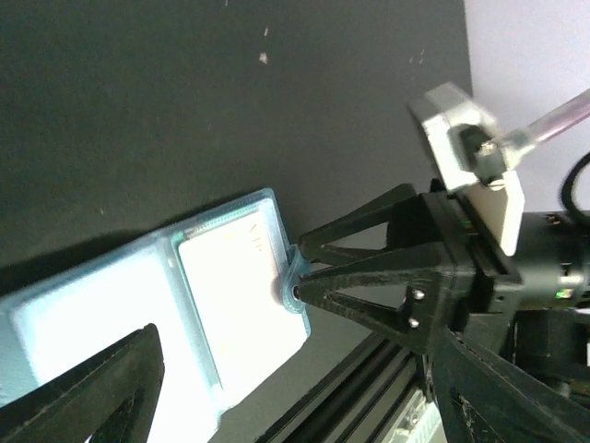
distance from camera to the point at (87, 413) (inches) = 2.5
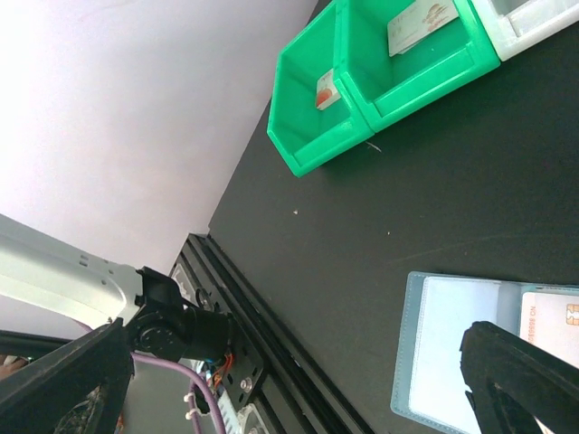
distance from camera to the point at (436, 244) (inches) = 11.5
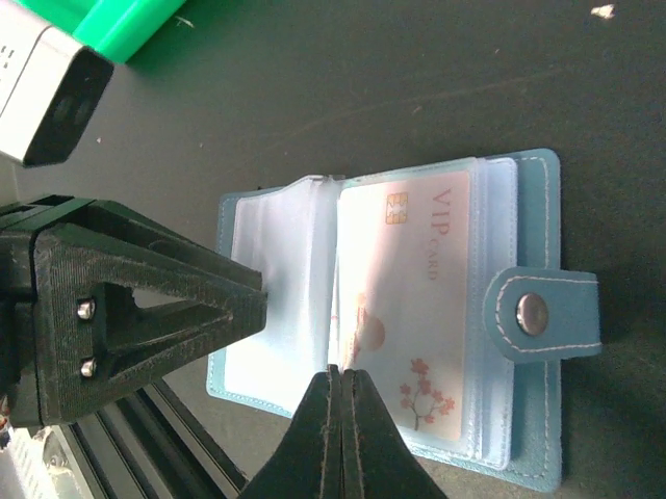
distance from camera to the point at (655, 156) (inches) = 4.5
